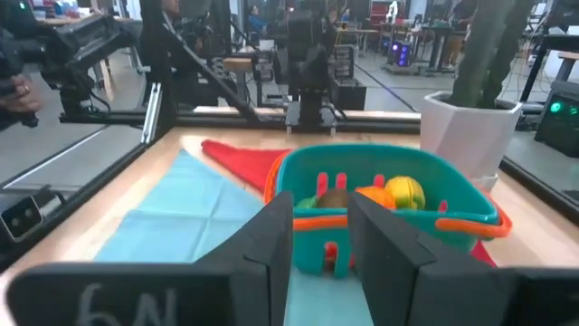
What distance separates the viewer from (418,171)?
39.5 centimetres

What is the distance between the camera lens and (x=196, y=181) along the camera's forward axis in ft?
1.632

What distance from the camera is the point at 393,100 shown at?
11.401 ft

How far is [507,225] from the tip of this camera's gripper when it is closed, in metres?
0.246

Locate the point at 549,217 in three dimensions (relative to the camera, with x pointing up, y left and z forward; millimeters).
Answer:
(-82, -383, 429)

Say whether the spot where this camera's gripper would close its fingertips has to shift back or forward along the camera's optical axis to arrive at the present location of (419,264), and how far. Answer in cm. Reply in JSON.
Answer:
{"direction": "back", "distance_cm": 5.0}

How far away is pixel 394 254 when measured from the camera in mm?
68

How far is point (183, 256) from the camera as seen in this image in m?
0.342

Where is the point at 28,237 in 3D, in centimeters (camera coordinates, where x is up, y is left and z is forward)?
(-9.3, 31.9, 35.7)

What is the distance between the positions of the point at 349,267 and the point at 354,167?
146 millimetres

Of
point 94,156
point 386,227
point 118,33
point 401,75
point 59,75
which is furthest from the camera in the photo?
point 401,75

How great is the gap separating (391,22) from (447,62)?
1.155 metres

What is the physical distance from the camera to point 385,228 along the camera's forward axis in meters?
0.076

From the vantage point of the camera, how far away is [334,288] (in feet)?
0.996

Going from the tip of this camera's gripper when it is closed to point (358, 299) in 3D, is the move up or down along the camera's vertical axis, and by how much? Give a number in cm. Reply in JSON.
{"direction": "down", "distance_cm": 11.9}

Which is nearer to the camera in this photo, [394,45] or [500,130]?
[500,130]

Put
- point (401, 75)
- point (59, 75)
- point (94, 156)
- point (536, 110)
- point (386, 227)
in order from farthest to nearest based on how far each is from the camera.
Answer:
1. point (401, 75)
2. point (536, 110)
3. point (94, 156)
4. point (59, 75)
5. point (386, 227)

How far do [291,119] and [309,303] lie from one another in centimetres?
50.2

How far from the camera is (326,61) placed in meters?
0.528

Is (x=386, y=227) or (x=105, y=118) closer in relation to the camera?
(x=386, y=227)

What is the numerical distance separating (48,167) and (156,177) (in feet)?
7.762

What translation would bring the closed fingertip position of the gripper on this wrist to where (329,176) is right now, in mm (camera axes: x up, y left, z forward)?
(-1, -46, 299)

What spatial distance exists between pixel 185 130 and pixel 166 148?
11.1cm

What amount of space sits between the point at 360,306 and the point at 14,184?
101.11 inches

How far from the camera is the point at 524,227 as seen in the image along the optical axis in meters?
0.407

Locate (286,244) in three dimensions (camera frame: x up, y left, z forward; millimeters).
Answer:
(-25, 1, 88)
